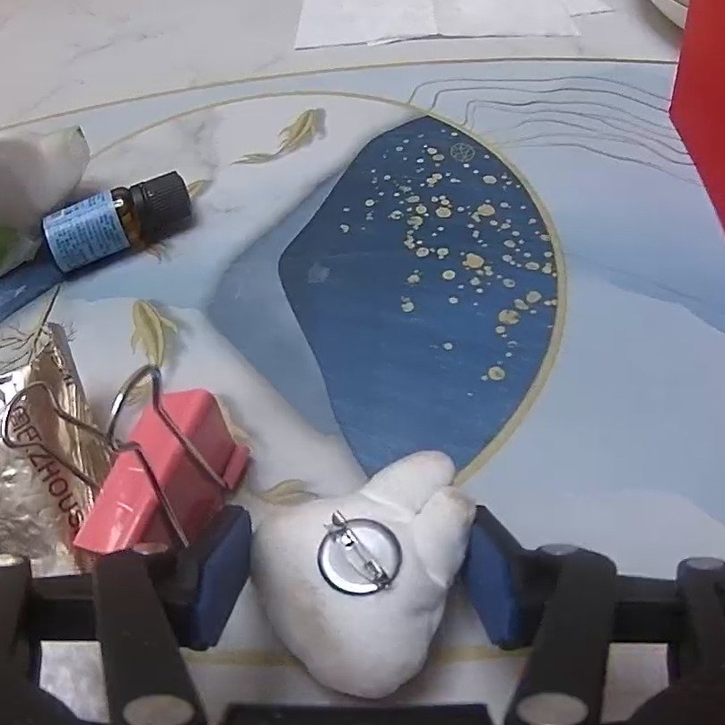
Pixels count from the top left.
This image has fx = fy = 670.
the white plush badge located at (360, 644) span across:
4.5 cm
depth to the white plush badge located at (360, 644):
12.8 cm
